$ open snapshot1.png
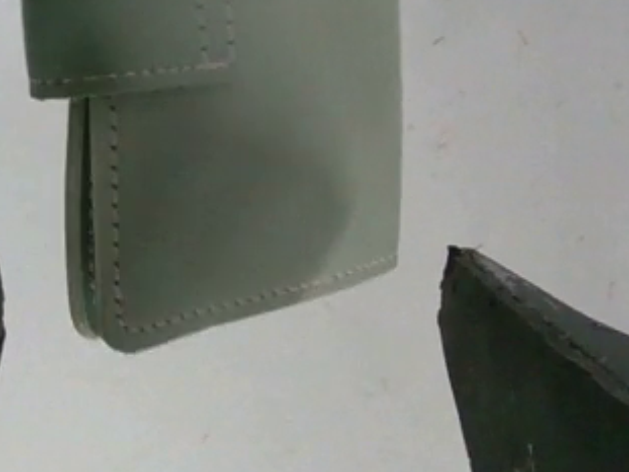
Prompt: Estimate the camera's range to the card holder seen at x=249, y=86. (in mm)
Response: 141 millimeters

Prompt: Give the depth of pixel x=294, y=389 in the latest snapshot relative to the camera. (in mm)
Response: 322 millimeters

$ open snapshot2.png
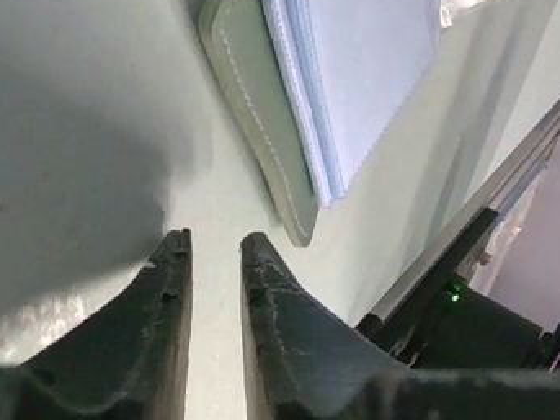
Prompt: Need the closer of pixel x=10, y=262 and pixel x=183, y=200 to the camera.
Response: pixel x=10, y=262

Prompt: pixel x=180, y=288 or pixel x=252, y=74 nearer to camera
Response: pixel x=180, y=288

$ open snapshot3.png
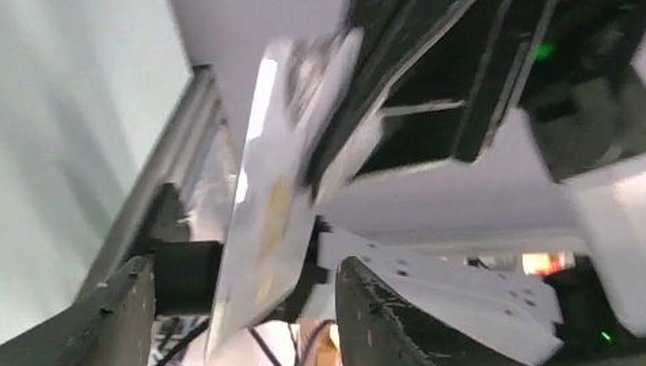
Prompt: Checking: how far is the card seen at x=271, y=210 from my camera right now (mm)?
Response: 155 millimeters

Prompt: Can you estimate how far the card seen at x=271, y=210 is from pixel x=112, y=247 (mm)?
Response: 322 millimeters

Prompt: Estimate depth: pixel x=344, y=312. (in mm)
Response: 135 millimeters

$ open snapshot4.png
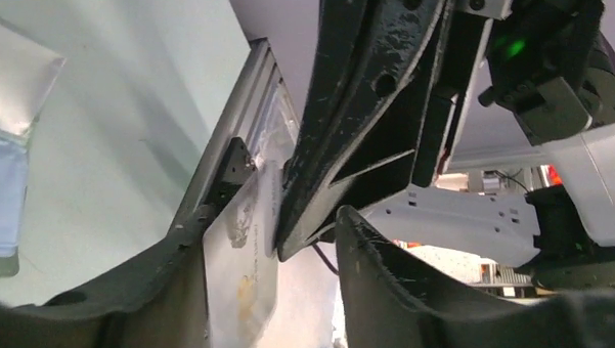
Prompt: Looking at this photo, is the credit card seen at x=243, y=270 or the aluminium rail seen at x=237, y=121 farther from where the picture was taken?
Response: the aluminium rail

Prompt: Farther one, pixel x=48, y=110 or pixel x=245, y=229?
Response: pixel x=48, y=110

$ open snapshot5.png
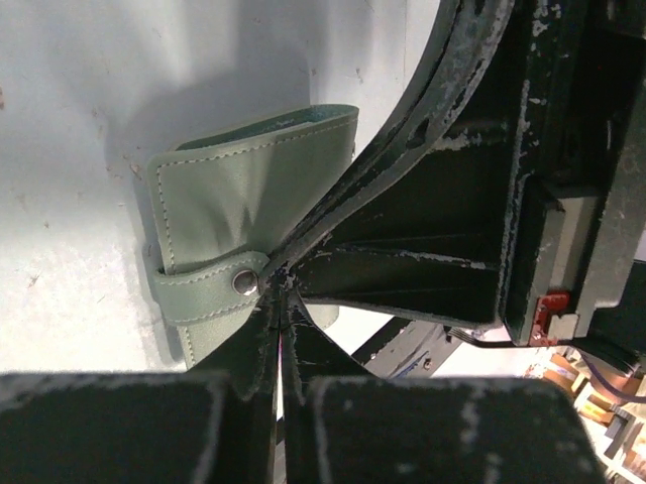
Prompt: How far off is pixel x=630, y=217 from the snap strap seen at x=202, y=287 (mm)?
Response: 120 millimeters

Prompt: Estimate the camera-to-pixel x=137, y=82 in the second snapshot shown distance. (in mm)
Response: 119 millimeters

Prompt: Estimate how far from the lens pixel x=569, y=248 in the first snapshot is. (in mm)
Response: 364 millimeters

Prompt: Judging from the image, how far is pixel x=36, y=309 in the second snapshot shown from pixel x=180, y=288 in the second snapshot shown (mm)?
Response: 31 millimeters

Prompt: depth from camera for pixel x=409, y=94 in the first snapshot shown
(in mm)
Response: 331 millimeters

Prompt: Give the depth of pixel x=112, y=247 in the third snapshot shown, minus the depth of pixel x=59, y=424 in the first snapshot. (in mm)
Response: 147 millimeters

